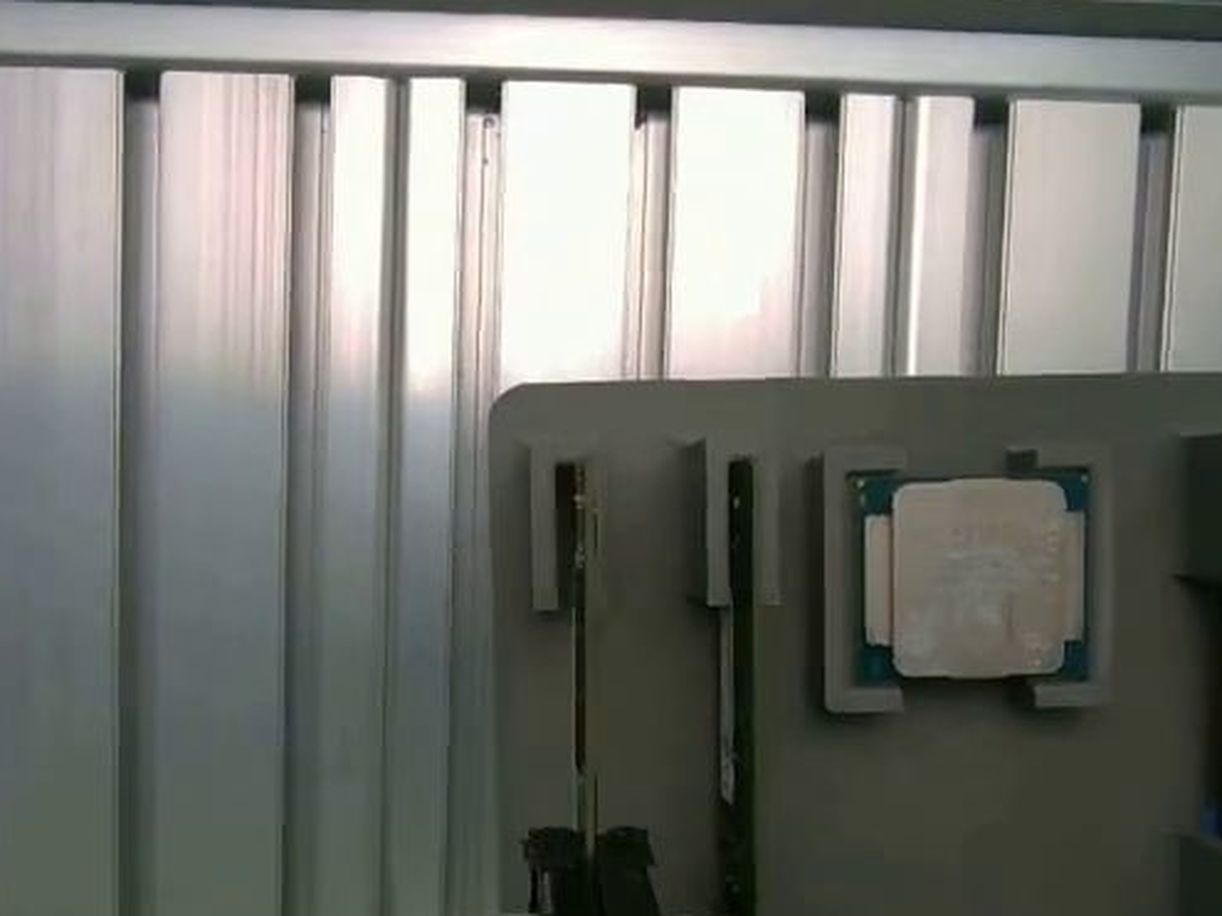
The physical width of the square silver processor at column 976, row 559 comes out to 48 mm.
